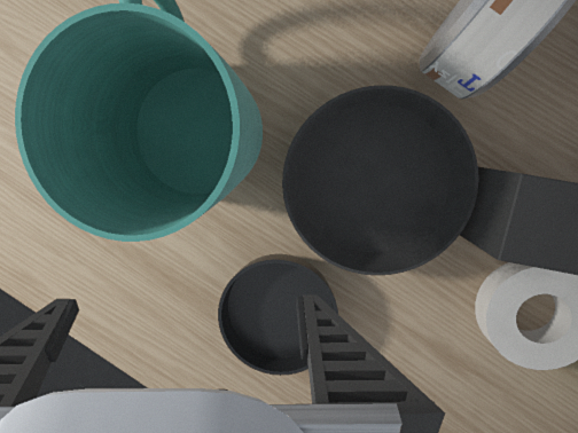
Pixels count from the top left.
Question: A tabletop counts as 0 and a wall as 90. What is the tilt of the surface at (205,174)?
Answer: 0 deg

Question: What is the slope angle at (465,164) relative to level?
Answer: 81 deg

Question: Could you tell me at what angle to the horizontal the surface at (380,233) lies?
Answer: 0 deg

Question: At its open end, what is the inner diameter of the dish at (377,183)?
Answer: 11 cm

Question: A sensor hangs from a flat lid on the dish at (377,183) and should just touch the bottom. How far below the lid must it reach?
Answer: 3 cm

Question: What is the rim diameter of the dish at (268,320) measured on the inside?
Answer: 7 cm

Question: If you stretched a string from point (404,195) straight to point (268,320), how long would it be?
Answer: 13 cm

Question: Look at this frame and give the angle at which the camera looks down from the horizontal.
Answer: 80 deg

